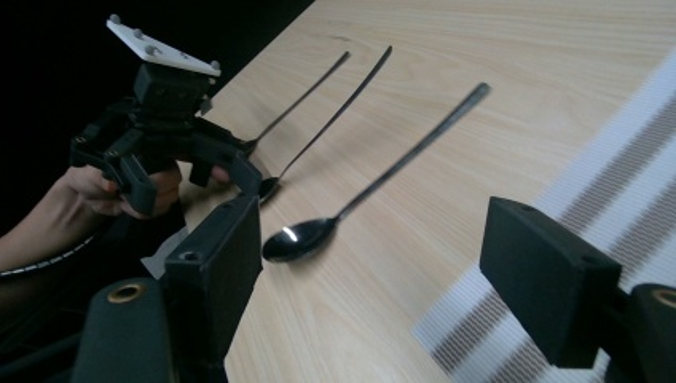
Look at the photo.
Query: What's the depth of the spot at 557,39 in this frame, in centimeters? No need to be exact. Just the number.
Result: 22
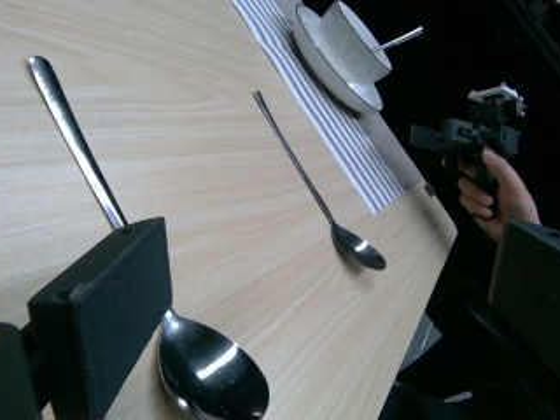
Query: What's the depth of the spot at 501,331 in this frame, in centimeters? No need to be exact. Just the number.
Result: 48
